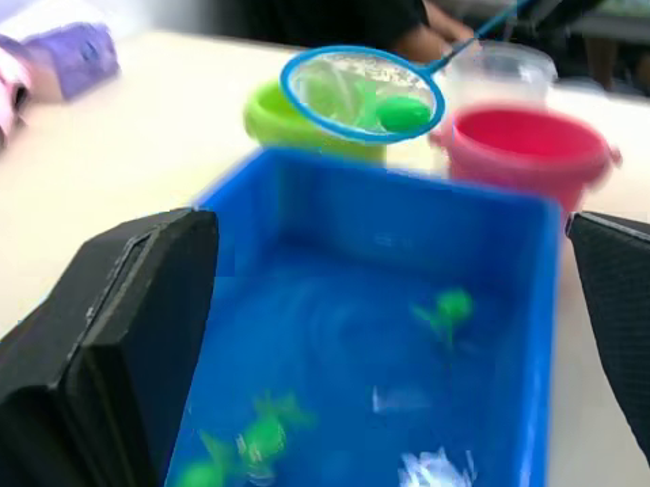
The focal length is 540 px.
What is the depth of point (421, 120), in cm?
32.6
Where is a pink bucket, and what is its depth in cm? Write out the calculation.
Location: (498, 129)
Edge pixels: (442, 127), (603, 175)
Apparent span = √((603 - 442)² + (175 - 127)²) = 168 px
Actual span ≈ 10.6 cm
Distance = focal length · actual span / apparent span = 540 · 10.6 / 168 = 34.1 cm
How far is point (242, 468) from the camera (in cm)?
23.2
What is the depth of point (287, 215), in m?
0.36
